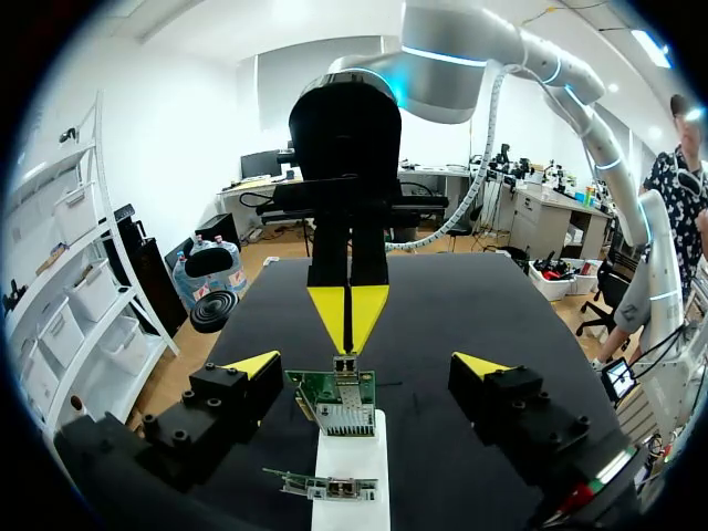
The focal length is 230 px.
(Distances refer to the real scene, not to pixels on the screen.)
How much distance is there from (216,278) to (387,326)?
179.1cm

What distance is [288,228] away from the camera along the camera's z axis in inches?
119.15

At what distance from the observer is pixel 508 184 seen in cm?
167.9

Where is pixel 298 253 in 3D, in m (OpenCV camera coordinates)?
(-0.696, -0.176, 2.371)

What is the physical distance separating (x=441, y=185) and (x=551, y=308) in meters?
2.355

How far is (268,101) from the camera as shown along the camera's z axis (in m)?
2.237

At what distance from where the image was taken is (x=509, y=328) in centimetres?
35.7

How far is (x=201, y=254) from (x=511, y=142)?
132.34 inches

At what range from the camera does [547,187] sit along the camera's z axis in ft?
4.429

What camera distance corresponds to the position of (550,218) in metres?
1.357

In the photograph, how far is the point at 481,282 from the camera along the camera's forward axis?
47.9cm

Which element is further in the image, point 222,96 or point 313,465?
point 222,96

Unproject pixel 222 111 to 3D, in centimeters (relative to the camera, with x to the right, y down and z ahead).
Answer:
(-179.4, -202.0, 201.7)

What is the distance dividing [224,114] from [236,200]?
4.004ft

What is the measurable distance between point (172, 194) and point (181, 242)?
1.669 feet

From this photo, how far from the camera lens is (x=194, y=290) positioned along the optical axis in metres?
1.509

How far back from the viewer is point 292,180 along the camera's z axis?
2.257m

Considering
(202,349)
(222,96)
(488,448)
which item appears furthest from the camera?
(222,96)

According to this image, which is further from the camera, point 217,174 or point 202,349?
point 217,174

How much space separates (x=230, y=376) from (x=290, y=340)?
32.4cm

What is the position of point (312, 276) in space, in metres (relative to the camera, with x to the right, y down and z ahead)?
(-0.030, 0.003, 0.130)

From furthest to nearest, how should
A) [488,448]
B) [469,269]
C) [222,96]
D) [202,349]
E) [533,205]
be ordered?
[222,96] → [533,205] → [202,349] → [469,269] → [488,448]

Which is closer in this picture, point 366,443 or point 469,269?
point 366,443
